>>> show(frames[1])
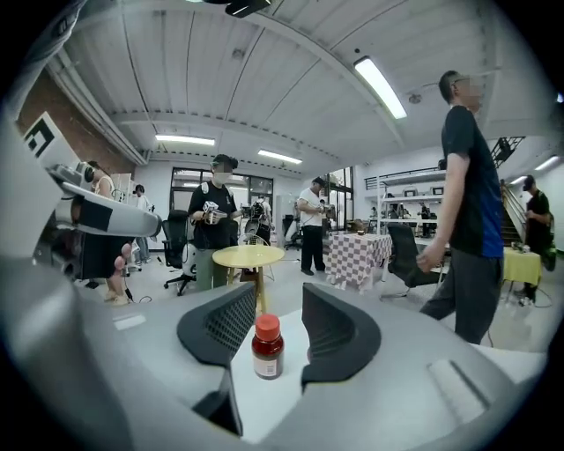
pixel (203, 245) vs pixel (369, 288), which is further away pixel (369, 288)
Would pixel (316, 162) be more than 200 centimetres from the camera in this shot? yes
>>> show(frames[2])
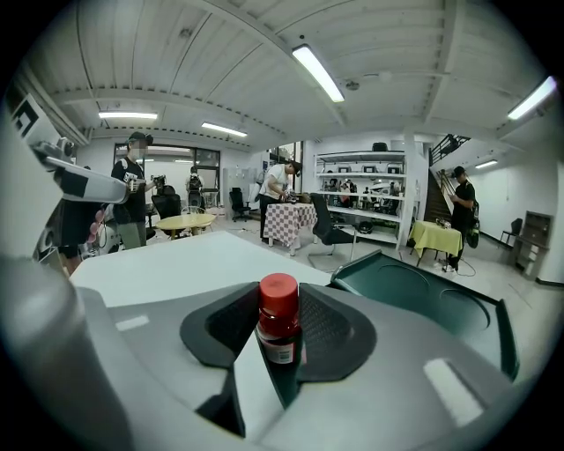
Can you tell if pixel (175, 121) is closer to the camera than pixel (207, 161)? yes
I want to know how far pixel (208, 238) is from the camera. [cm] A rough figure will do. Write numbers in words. fifty-two centimetres
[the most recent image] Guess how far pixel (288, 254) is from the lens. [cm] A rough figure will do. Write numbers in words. two hundred seventeen centimetres
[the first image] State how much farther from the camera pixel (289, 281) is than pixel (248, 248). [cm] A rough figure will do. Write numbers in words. eighty-four centimetres
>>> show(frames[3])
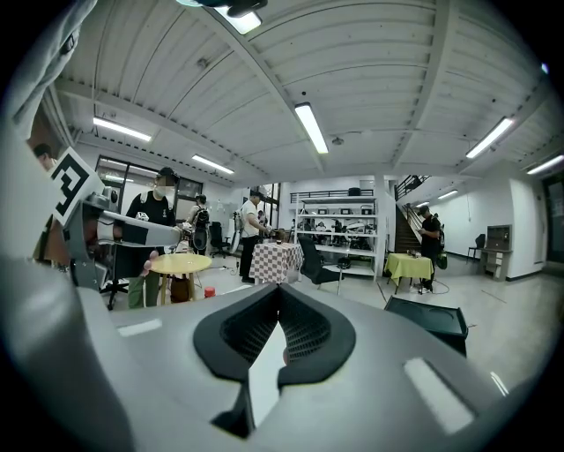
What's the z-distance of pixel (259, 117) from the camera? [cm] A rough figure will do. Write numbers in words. one hundred ninety-seven centimetres
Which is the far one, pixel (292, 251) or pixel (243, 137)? pixel (243, 137)
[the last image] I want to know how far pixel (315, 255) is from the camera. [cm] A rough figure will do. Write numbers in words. one hundred sixty-six centimetres
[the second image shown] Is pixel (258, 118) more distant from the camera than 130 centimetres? yes
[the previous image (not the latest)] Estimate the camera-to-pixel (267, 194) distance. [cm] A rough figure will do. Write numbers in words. two hundred forty-three centimetres
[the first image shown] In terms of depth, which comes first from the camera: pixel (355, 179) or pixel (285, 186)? pixel (285, 186)
